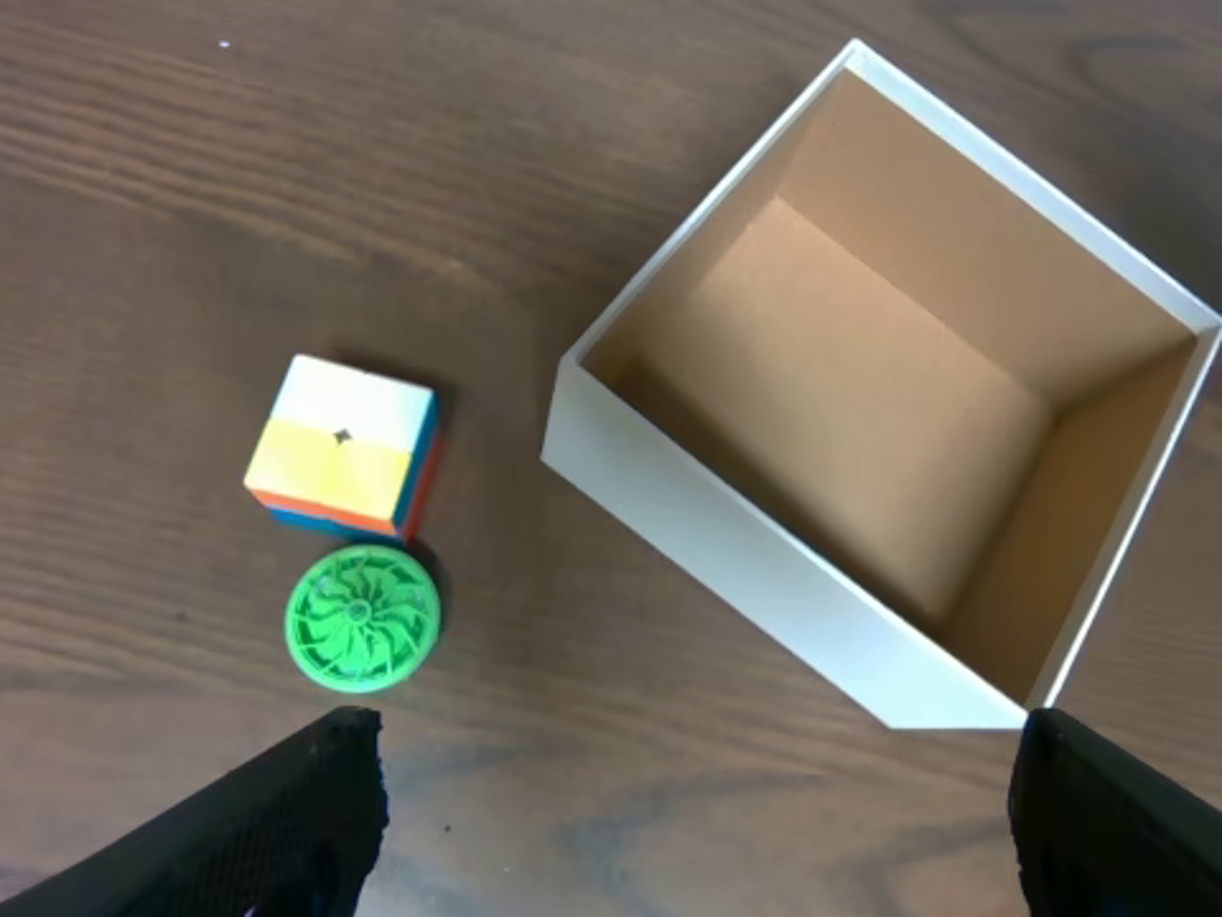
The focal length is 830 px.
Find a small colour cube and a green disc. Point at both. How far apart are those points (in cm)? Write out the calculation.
Small colour cube: pixel (337, 472), depth ~ 27.8 cm
Green disc: pixel (365, 602), depth ~ 29.0 cm
Offset in the image plane ~ 4.6 cm
Depth offset = 29.0 - 27.8 = 1.2 cm
Total distance = sqrt(offset in the image plane**2 + depth offset**2) = sqrt(4.6**2 + 1.2**2) = 4.8 cm
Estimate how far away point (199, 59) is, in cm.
36.8
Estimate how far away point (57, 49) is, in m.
0.354
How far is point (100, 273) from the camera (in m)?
0.329
